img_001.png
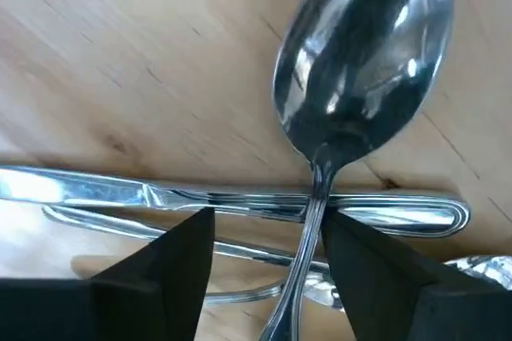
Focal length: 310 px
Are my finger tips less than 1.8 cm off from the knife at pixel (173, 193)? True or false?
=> false
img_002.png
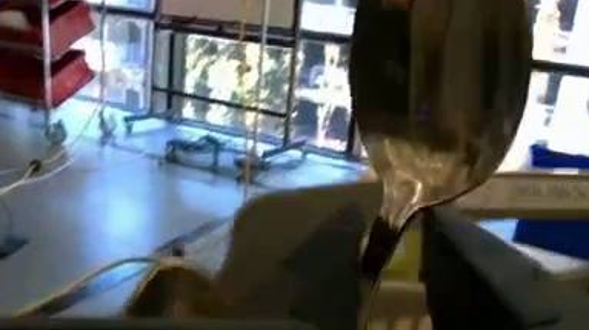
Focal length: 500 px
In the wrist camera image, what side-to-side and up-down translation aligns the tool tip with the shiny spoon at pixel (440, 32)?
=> right 0.8 cm, up 4.4 cm
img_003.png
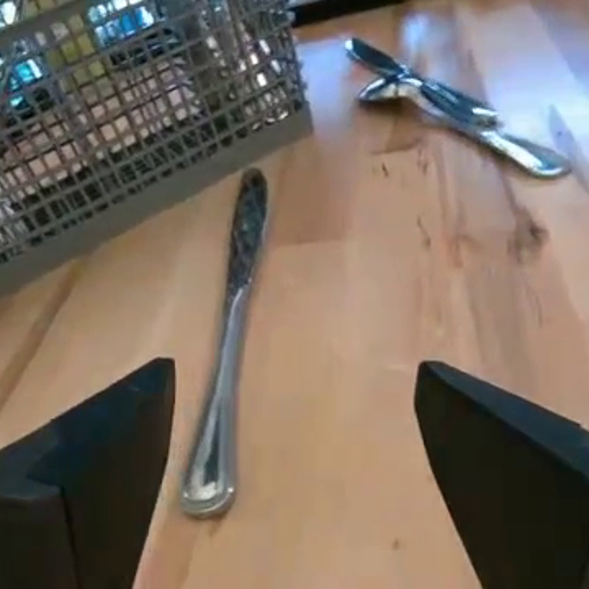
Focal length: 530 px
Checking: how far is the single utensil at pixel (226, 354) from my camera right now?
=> 24.1 cm
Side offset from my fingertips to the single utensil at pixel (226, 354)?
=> left 1.9 cm
